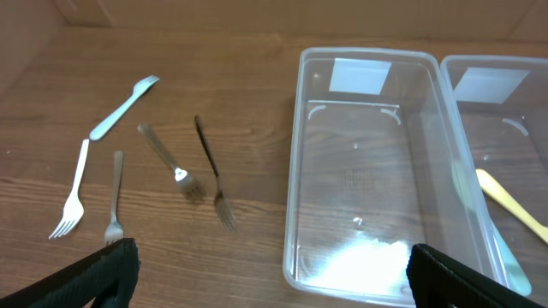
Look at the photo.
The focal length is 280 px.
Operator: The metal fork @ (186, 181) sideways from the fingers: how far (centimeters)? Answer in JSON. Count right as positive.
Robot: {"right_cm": -12.6}
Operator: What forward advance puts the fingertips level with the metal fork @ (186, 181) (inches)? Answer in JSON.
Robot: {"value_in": 10.5}
